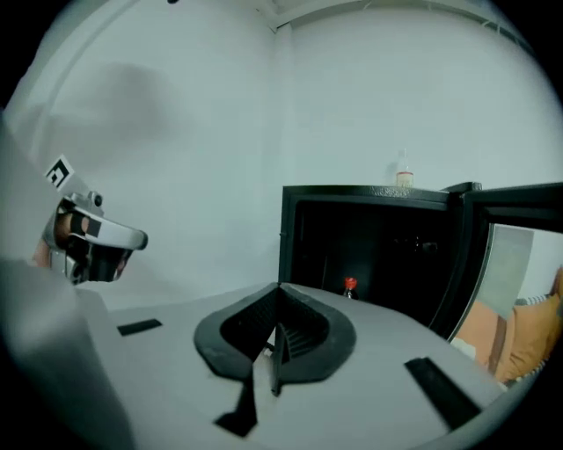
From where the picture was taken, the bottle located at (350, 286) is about 294 mm away.
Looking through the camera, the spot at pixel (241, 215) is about 612 mm away.
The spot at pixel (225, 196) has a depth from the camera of 529 mm.
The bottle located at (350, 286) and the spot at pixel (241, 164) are 629 mm apart.
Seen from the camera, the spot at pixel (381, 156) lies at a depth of 440 mm.
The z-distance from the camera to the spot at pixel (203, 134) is 403 mm.
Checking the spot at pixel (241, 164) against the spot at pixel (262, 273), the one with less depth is the spot at pixel (241, 164).
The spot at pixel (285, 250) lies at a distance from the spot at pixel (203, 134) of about 512 mm.
